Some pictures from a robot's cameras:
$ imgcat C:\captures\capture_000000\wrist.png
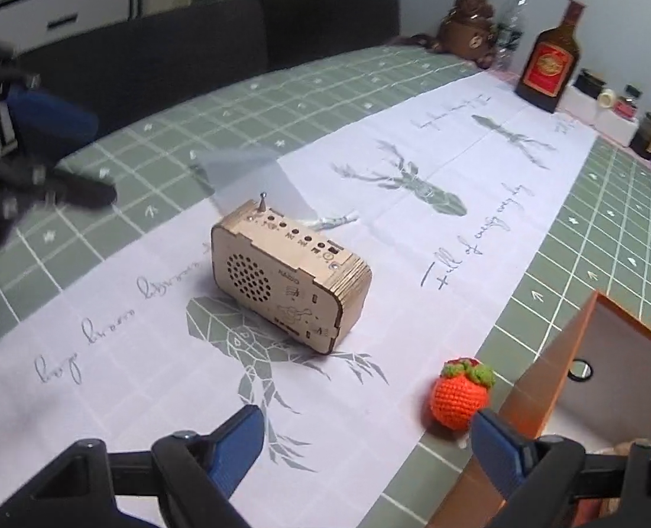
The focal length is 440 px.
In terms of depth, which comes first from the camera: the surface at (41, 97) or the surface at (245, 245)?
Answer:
The surface at (41, 97).
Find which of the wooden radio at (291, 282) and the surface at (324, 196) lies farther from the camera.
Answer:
The surface at (324, 196).
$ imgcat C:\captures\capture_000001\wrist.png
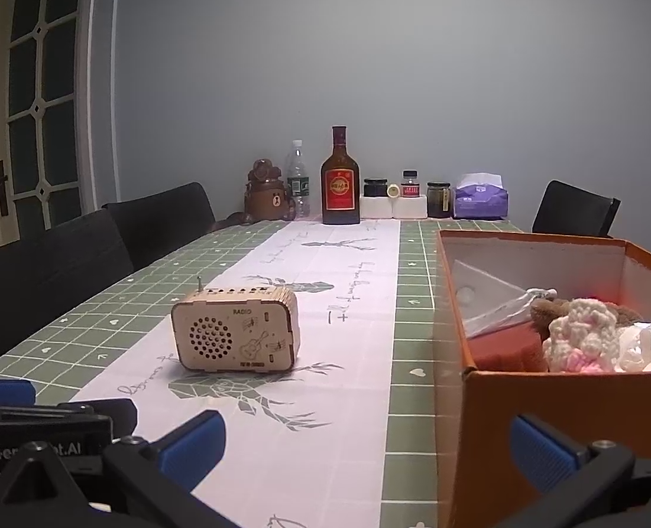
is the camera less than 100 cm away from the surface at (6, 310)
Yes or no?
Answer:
Yes.
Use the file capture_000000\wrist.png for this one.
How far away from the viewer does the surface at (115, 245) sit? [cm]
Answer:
37.5 cm.
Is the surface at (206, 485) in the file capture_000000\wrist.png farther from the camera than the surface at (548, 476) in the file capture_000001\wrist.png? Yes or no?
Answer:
No.
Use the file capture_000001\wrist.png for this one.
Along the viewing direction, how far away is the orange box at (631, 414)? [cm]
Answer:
14.7 cm.
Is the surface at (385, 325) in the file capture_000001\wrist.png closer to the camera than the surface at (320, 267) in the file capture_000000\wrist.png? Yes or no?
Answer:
No.
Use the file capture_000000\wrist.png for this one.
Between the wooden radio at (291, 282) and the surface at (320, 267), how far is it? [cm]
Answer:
2.2 cm.
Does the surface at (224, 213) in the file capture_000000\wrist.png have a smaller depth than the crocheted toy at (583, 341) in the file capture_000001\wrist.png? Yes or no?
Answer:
No.
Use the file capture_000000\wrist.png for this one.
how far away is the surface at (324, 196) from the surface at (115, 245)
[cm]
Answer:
21.6 cm.
